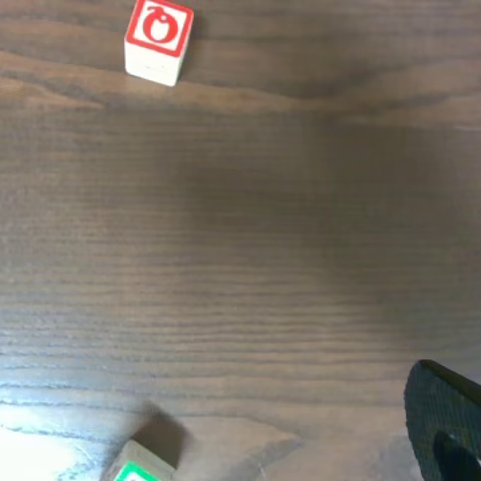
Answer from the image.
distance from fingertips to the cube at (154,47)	18.2cm
